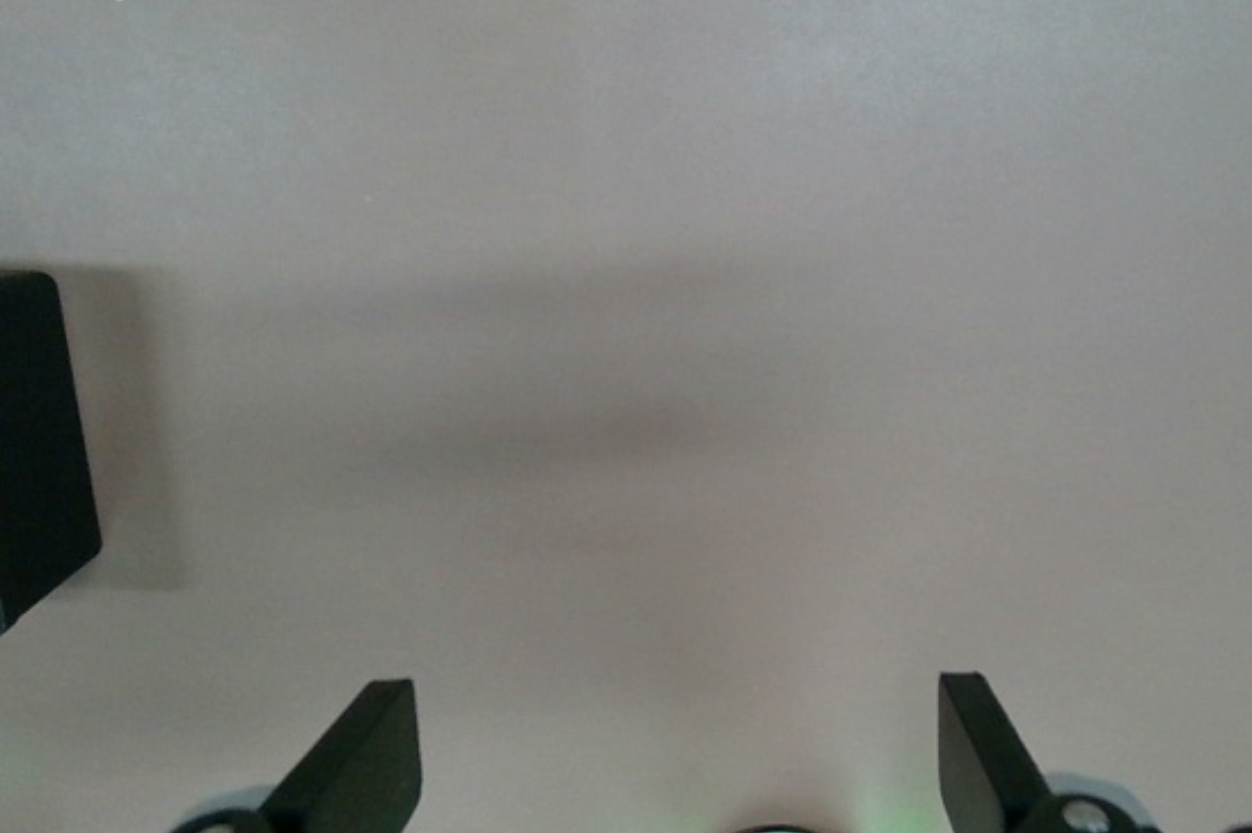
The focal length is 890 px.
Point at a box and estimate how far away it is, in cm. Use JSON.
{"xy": [35, 435], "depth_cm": 59.5}
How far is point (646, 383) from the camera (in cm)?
62.2
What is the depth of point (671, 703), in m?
0.69
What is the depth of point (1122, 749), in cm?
68.3
